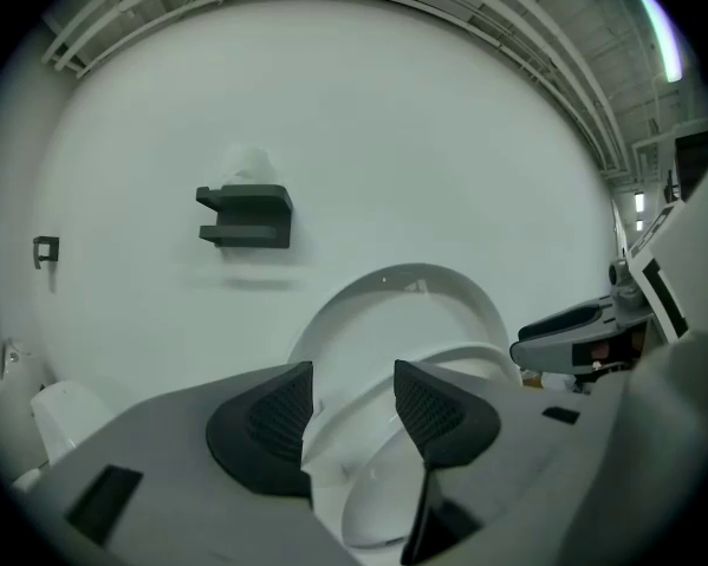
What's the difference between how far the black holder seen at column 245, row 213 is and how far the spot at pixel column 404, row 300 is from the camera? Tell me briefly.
Depth difference is 9.7cm.

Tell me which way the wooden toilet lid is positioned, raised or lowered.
Raised, but it's white, not wooden.

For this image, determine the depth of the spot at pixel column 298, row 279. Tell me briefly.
Looks like 36.9cm.

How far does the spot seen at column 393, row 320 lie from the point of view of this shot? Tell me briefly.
It's 22.1cm away.

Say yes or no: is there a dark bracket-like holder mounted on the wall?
Yes, a dark bracket-like holder is mounted on the wall.

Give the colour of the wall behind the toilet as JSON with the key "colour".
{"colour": "white"}

